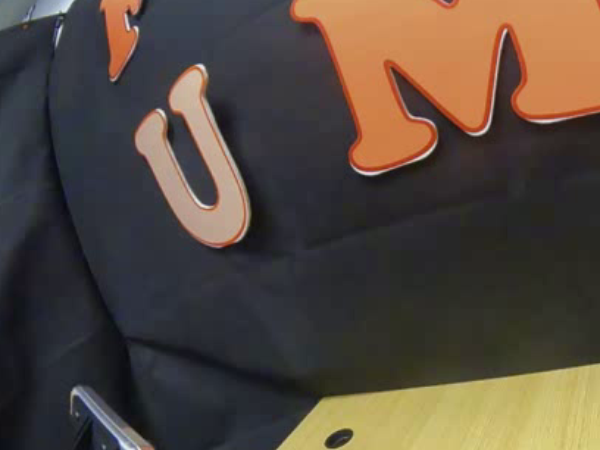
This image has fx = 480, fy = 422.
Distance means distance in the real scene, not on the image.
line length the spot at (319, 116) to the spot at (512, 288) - 14 inches
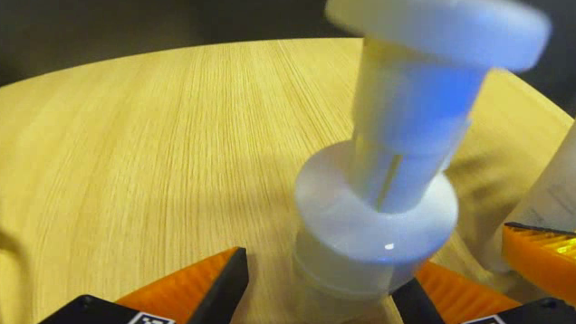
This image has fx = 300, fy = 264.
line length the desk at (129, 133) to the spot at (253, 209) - 7 inches
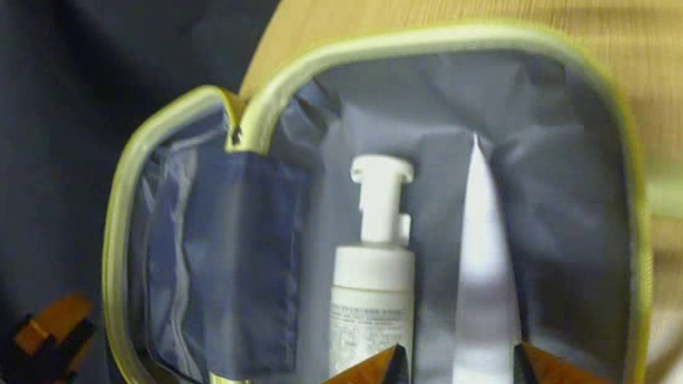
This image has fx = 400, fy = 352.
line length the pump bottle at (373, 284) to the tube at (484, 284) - 2 inches
